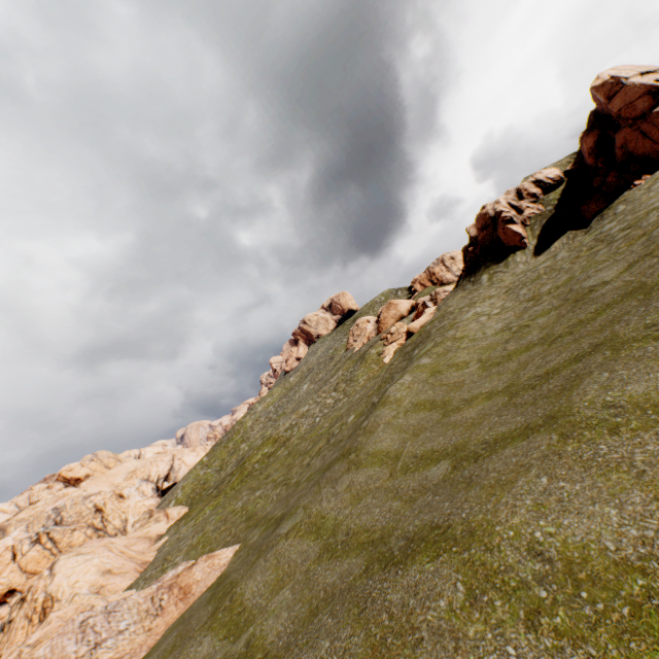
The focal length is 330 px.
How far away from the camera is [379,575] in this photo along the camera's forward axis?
5.75 m

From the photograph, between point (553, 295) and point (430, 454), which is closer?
point (430, 454)

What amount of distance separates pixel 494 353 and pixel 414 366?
5.05 meters

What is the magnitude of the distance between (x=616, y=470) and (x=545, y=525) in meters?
1.24

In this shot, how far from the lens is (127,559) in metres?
30.9

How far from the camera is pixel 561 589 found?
3498mm

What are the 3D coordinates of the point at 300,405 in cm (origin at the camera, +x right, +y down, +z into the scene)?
(-586, 1512, 6581)

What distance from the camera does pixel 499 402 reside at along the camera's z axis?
32.4 ft

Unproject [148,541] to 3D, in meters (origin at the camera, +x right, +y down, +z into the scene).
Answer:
(-25.19, 29.50, 45.94)

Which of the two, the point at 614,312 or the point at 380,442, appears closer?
the point at 614,312

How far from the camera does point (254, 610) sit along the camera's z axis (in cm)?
855

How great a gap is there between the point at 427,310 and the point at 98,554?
40350 millimetres

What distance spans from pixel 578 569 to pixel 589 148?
30859mm

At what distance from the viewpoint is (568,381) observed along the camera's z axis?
299 inches

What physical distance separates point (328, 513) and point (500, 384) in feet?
23.6

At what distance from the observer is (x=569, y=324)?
11.5m

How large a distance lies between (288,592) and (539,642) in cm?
680

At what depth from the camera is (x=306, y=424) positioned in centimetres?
4728

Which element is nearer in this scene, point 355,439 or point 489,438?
point 489,438

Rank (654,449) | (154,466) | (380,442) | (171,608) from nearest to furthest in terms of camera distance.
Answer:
(654,449) → (380,442) → (171,608) → (154,466)

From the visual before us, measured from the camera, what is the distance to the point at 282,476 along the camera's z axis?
2669 centimetres

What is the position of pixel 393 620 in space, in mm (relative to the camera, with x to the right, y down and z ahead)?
(869, 3928, 4449)

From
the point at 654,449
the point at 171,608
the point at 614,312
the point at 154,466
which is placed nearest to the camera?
the point at 654,449
